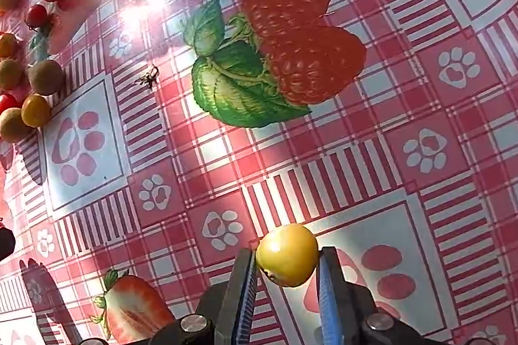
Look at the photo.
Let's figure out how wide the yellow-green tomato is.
roughly 21mm

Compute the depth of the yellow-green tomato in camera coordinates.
Roughly 110mm from the viewpoint.

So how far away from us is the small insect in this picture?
Close to 163mm.

